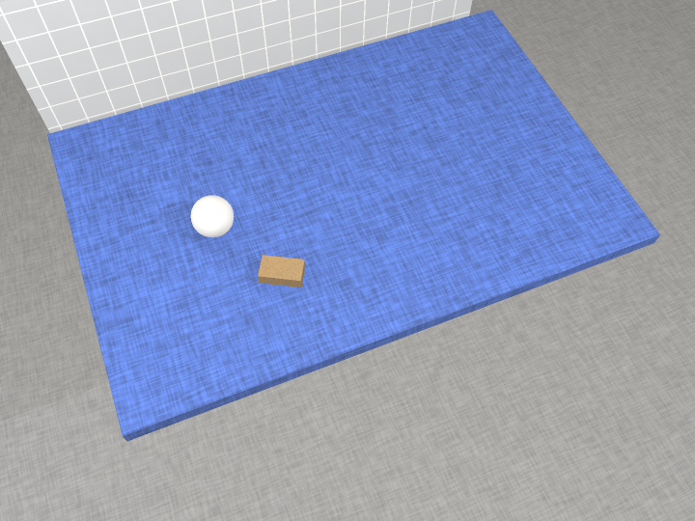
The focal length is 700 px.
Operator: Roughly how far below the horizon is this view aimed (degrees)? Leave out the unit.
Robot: 60
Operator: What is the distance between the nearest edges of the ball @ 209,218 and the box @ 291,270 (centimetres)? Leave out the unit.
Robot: 7.0
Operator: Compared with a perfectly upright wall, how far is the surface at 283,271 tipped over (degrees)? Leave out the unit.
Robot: 90
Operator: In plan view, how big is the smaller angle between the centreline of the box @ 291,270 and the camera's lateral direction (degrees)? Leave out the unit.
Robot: 7
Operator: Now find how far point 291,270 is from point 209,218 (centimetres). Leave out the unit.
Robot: 14.9
